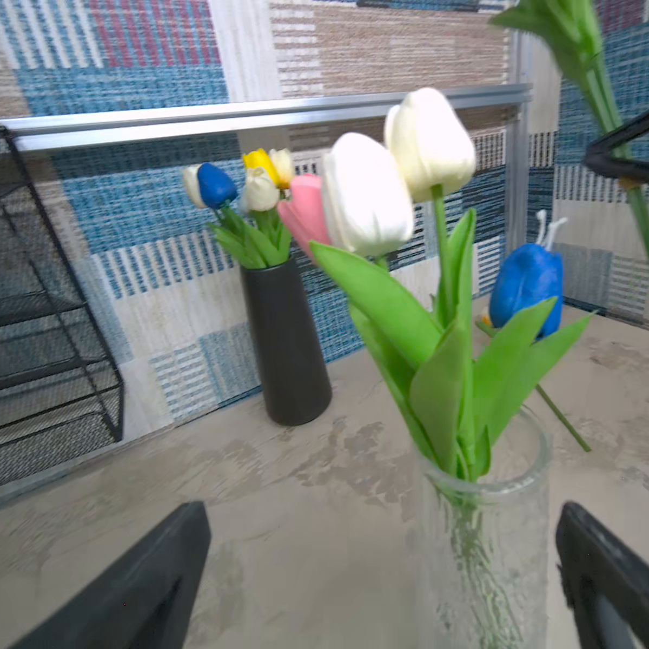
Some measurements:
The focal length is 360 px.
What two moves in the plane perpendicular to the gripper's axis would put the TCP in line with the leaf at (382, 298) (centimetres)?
Shift 0.3 cm right and 3.4 cm up.
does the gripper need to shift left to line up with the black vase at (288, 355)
yep
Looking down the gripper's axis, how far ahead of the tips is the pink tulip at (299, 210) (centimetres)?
9.5 cm.
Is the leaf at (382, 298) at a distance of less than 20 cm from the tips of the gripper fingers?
yep
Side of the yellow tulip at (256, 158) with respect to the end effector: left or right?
It's left for the yellow tulip at (256, 158).
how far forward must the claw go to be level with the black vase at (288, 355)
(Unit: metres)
About 0.339 m, forward only.
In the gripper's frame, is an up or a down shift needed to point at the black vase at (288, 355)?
It's down in the gripper's frame.
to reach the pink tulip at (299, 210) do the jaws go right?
nope
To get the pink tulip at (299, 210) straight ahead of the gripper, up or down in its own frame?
It's up.
